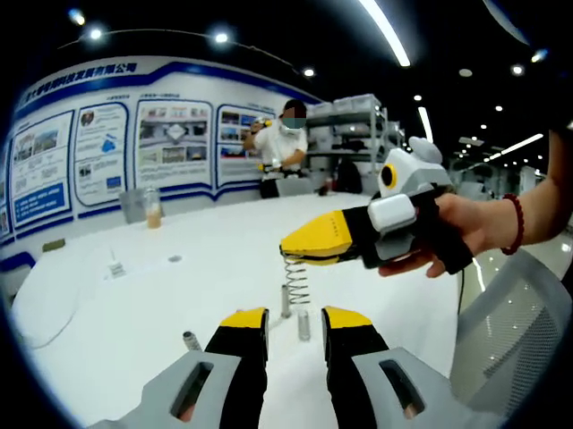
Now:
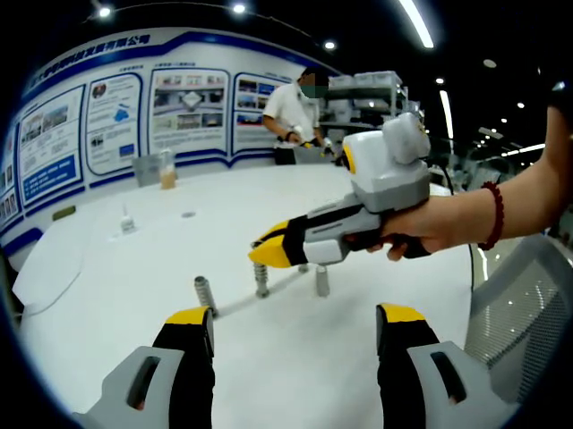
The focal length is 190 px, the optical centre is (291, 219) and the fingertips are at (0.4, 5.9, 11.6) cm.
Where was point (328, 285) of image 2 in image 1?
[309, 329]
